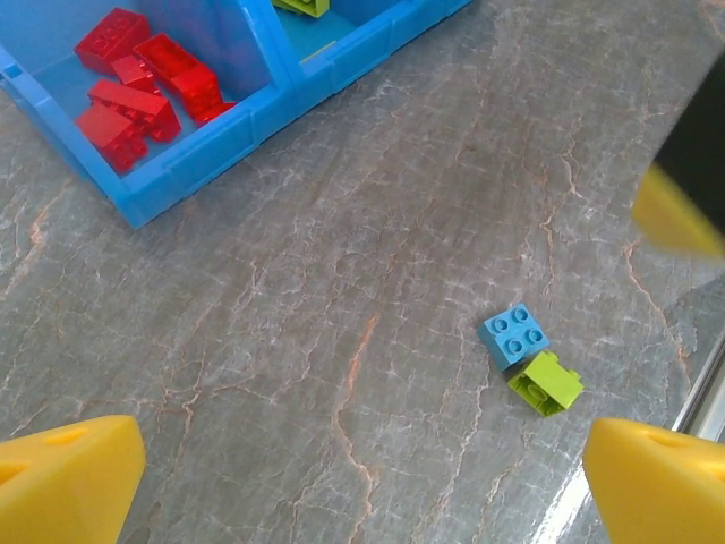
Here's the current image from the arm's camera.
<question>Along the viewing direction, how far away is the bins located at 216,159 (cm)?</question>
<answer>32.3</answer>
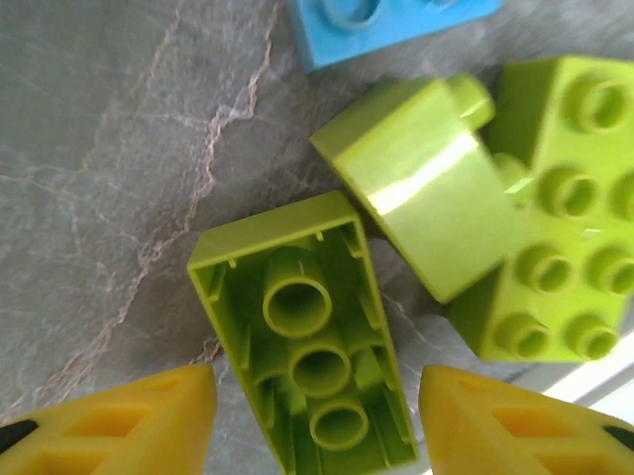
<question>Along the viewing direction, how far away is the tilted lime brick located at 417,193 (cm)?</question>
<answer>5.9</answer>
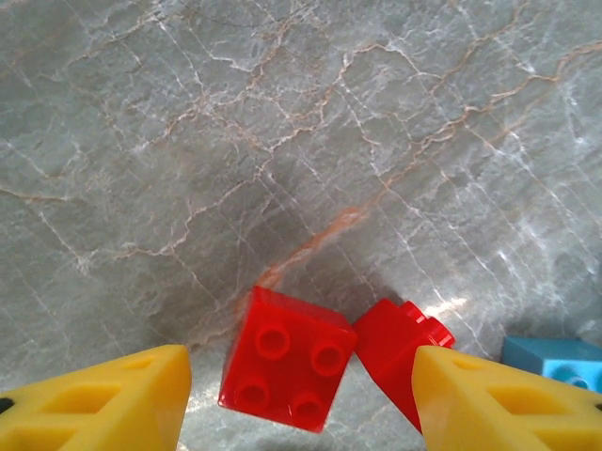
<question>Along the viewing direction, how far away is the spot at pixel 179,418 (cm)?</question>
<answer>8.7</answer>
